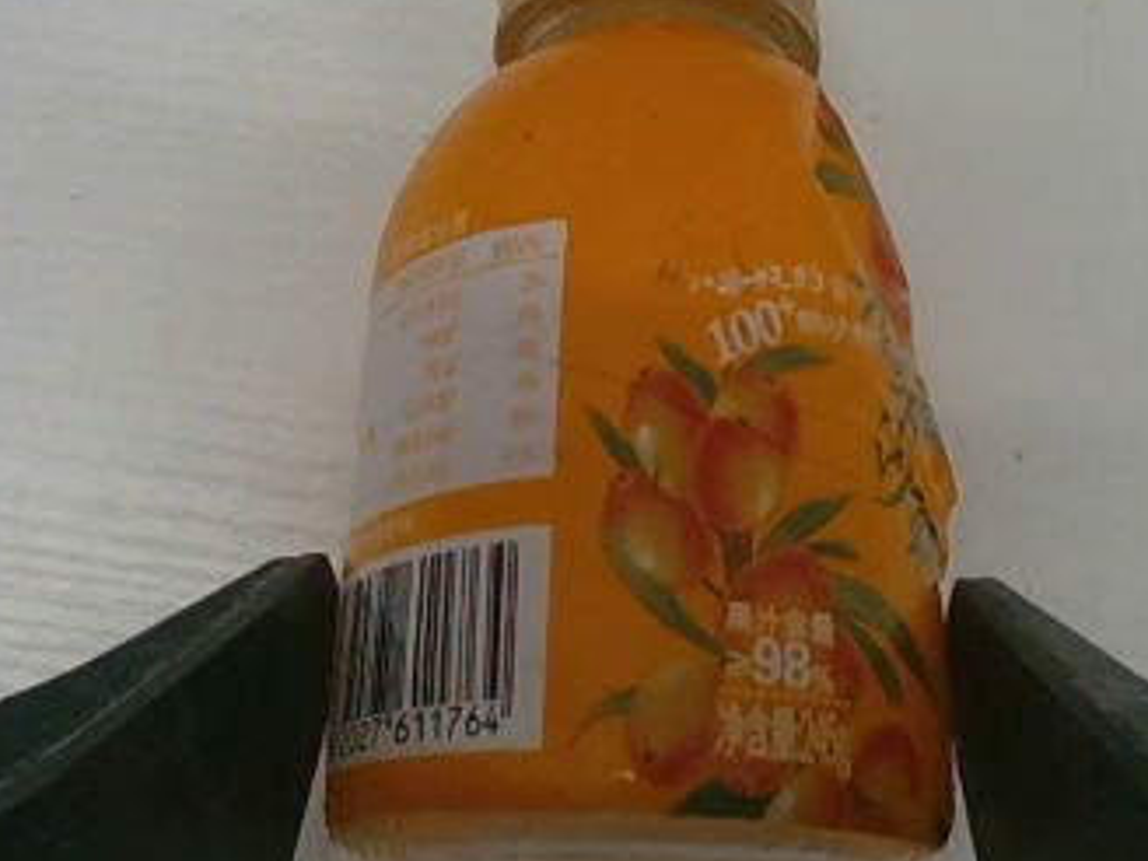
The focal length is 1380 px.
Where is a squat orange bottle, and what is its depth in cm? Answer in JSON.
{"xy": [635, 467], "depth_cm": 12.2}
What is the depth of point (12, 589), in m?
0.176
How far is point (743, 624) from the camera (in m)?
0.117
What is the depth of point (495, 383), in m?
0.127
